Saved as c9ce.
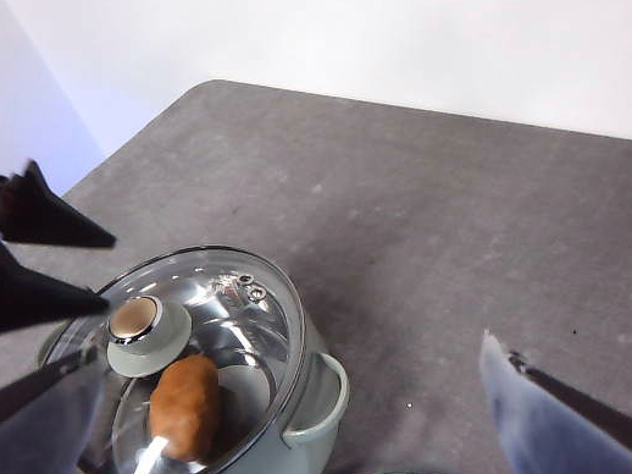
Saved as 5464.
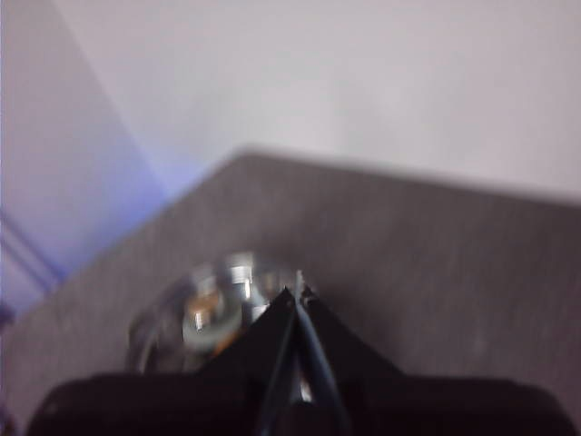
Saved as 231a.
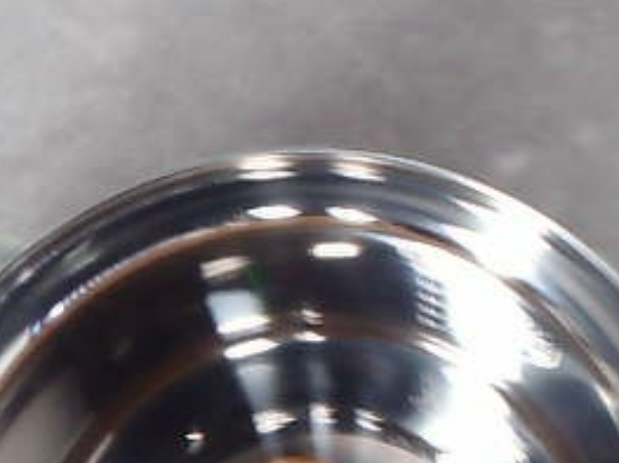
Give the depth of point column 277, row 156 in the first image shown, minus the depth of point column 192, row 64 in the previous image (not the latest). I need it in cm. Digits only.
-23.3
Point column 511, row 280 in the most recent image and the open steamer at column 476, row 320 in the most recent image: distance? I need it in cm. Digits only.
2.4
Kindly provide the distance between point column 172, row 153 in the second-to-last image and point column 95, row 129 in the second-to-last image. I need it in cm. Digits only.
27.5
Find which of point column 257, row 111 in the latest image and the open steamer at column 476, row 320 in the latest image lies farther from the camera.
point column 257, row 111 in the latest image
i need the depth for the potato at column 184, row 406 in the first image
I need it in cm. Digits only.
44.8
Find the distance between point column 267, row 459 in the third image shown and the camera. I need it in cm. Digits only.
40.1
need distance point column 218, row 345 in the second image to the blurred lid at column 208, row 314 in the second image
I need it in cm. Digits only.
3.7
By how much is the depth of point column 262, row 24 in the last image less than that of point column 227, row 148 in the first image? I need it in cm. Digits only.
34.4
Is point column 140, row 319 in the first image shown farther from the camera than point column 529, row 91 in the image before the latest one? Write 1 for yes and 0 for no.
0
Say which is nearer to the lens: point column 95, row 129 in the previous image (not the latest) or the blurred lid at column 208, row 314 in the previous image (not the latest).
blurred lid at column 208, row 314 in the previous image (not the latest)
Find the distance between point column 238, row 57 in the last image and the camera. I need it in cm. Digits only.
53.7
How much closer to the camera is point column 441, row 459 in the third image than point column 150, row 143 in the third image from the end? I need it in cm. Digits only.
57.9
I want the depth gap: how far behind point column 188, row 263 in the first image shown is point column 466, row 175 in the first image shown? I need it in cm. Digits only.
19.5
